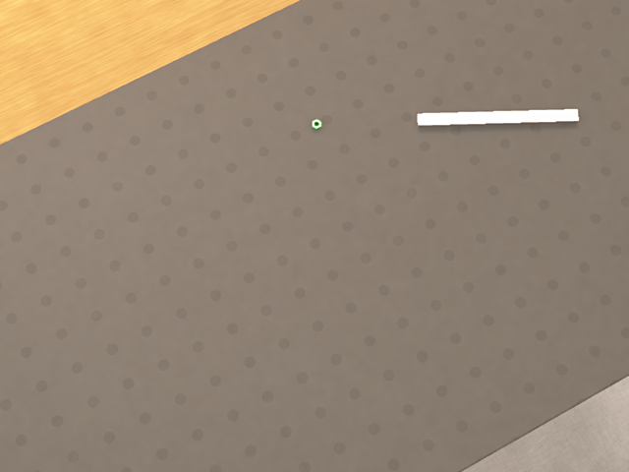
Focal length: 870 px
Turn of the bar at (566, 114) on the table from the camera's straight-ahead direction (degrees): 89
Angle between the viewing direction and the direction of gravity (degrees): 16
